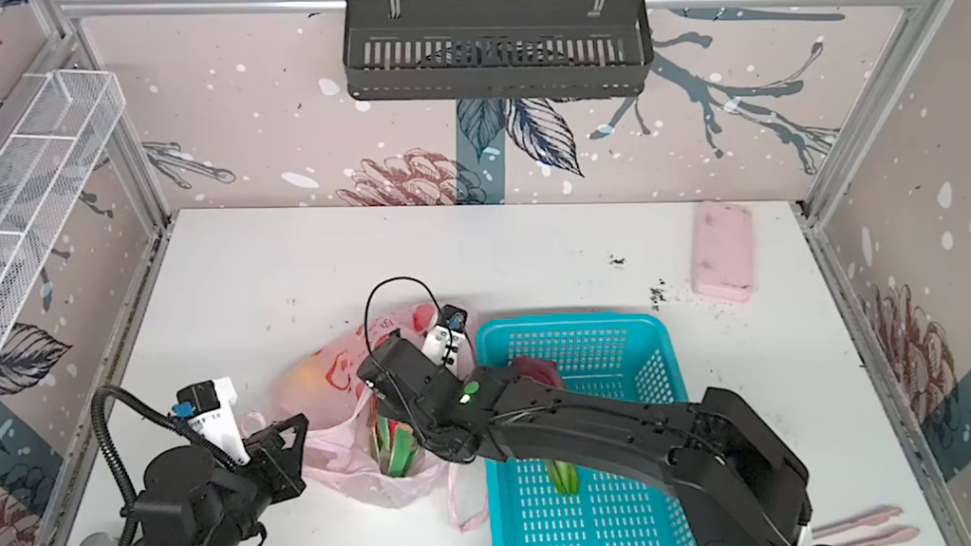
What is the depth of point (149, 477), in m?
0.579
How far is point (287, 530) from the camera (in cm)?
87.9
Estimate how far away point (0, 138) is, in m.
0.833
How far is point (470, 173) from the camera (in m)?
1.252
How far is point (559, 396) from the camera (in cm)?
60.6
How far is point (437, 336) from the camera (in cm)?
82.3
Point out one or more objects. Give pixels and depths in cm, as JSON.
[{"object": "black hanging wire basket", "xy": [451, 47], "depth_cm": 110.0}]
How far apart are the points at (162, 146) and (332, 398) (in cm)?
58.4
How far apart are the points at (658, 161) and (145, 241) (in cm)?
95.0
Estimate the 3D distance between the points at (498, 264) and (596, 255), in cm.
17.2
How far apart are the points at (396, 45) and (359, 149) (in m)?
0.259
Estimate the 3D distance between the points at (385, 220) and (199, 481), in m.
0.732
